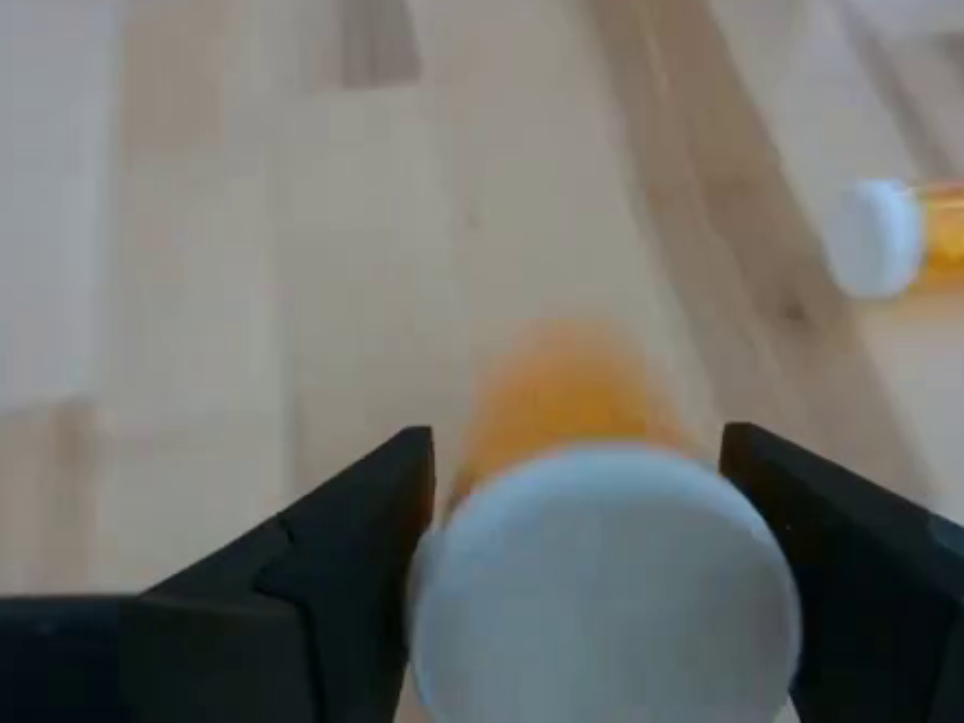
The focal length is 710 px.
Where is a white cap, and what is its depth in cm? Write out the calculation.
Position in the image: (872, 231)
Edges: (872, 181), (872, 297)
Span in the image = 297 - 181 = 116 px
Real span: about 2.6 cm
Depth = focal length * real span / span in the image = 710 * 2.6 / 116 = 15.9 cm
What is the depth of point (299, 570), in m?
0.063
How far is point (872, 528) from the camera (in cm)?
7.1
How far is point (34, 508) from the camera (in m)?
0.144
